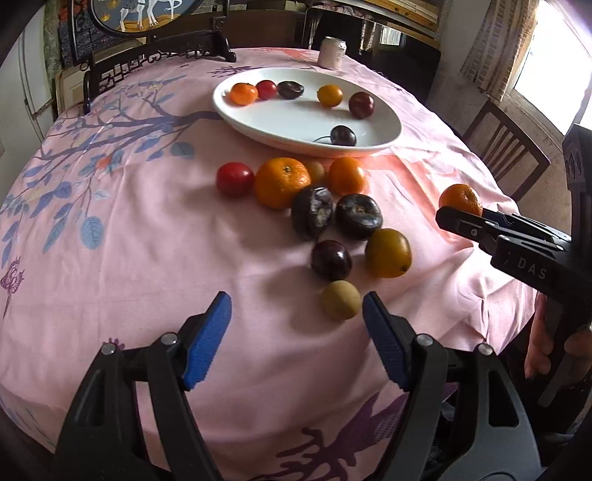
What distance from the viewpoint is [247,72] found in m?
0.288

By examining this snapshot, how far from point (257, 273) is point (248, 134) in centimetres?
13.8

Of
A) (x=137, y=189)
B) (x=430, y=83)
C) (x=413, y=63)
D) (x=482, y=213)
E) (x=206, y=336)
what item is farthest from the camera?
(x=430, y=83)

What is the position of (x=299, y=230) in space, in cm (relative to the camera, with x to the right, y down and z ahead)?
(0.2, -0.3, 15.9)

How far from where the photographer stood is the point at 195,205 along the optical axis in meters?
0.179

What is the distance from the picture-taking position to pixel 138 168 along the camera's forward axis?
19.2cm

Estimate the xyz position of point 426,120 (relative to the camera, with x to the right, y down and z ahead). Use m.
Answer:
(0.265, -0.231, 0.364)

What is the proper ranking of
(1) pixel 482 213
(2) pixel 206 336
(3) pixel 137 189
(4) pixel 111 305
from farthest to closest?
(3) pixel 137 189 > (1) pixel 482 213 > (4) pixel 111 305 > (2) pixel 206 336

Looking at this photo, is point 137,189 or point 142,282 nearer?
point 142,282

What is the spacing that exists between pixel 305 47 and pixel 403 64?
69.9 centimetres

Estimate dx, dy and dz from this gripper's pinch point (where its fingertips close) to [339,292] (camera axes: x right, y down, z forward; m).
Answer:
(0.027, 0.000, 0.003)

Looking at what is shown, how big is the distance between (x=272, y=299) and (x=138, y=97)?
1.441 feet

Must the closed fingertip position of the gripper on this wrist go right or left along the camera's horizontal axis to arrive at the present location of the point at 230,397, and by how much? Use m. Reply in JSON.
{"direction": "left", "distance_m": 0.037}

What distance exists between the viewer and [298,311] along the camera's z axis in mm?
142

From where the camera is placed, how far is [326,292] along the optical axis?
0.137 m

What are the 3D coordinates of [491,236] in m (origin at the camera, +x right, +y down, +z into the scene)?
(0.134, 0.001, 0.114)

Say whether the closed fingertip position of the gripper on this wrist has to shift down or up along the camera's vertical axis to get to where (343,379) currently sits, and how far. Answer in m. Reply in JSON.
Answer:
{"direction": "down", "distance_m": 0.053}

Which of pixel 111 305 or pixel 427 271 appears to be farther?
pixel 427 271

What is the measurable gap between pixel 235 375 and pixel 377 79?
655 mm

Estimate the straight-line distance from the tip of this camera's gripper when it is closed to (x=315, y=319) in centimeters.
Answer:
2.6

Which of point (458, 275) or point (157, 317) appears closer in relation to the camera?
point (157, 317)

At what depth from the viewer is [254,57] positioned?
0.469 meters

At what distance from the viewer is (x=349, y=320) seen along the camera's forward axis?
0.468ft

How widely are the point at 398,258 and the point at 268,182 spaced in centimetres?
10.9

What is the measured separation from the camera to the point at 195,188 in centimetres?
18.9

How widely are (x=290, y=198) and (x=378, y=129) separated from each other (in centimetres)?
20.4

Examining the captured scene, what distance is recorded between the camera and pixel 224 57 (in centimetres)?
45.4
